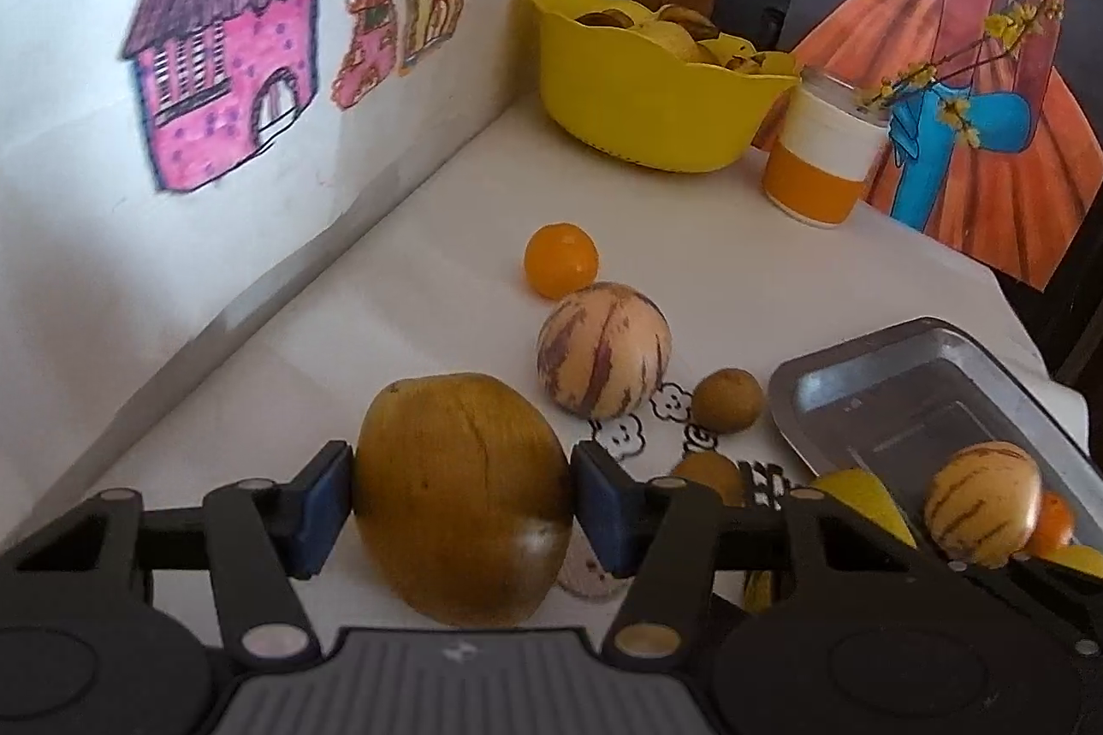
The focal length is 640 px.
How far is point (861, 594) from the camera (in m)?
0.06
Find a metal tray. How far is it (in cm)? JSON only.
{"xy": [891, 403], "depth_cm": 26.2}
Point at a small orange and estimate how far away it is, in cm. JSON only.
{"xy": [558, 260], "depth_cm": 27.2}
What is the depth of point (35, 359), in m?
0.12
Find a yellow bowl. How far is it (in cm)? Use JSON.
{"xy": [643, 105], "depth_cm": 38.1}
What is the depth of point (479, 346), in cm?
24.6
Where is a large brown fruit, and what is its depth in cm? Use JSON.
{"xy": [463, 507], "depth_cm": 11.8}
